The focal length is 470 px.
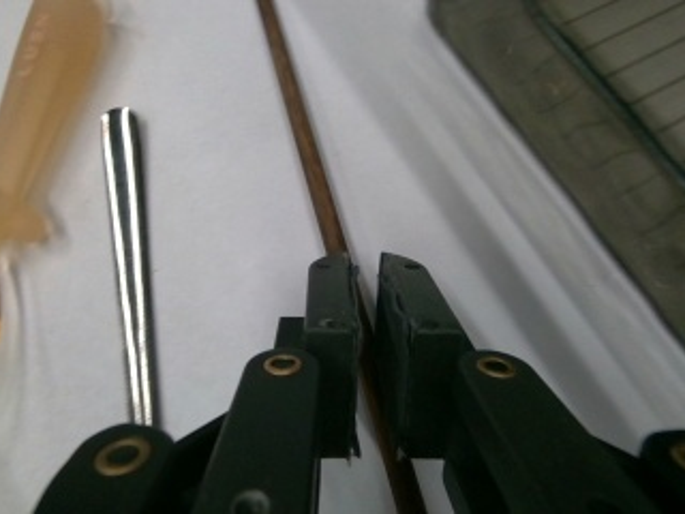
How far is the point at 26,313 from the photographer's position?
113mm

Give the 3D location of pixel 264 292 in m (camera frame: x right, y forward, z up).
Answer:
(-0.019, 0.114, -0.009)

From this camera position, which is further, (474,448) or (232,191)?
(232,191)

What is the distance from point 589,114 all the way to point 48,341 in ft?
0.446

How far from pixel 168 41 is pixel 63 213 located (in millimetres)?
62

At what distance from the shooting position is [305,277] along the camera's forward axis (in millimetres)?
116

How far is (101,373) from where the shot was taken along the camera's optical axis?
0.108 meters

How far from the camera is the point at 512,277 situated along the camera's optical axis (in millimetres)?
118

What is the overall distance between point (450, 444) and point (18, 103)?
132 mm

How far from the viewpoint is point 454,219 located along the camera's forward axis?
0.122 metres

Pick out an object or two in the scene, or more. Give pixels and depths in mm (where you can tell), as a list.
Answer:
- translucent amber plastic spoon [24, 118]: 118 mm
- white desk [217, 161]: 127 mm
- thin dark-brown wooden chopstick [302, 118]: 130 mm
- smoky transparent plastic bin [653, 138]
- metal spoon [125, 234]: 120 mm

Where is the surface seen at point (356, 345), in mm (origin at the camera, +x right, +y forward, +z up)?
(2, 73, -14)

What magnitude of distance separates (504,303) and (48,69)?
0.440 feet

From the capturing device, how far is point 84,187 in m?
0.124

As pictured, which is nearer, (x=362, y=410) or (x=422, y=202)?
(x=362, y=410)

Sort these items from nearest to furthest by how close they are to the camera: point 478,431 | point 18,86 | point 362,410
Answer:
point 478,431
point 362,410
point 18,86

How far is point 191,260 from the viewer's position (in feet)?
0.385

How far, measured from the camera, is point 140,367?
10.8cm
